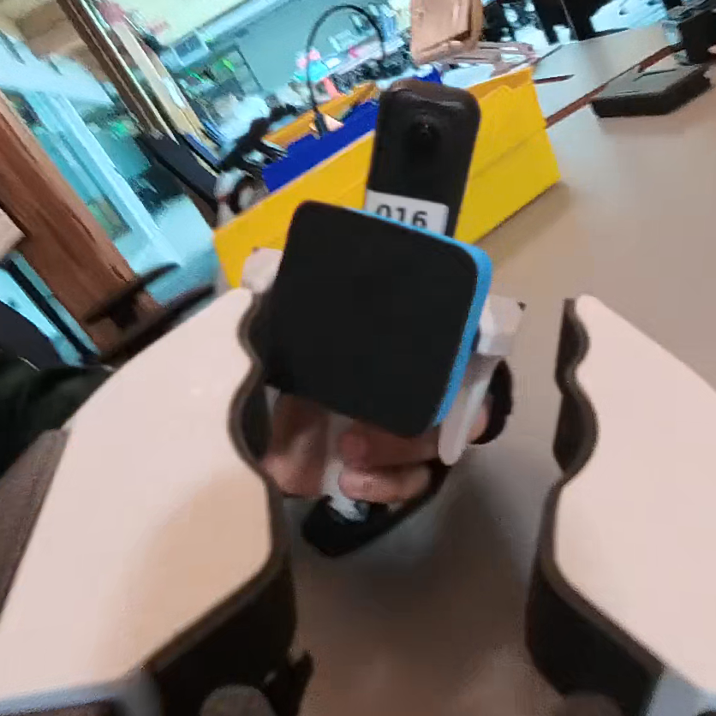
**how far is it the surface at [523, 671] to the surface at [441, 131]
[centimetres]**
21.4 cm

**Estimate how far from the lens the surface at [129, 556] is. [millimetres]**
78 mm

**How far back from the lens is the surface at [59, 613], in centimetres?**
7.2 cm

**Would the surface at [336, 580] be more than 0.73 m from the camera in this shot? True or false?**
false

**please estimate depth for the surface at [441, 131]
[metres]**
0.296 m

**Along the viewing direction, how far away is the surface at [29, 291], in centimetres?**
171.5 cm

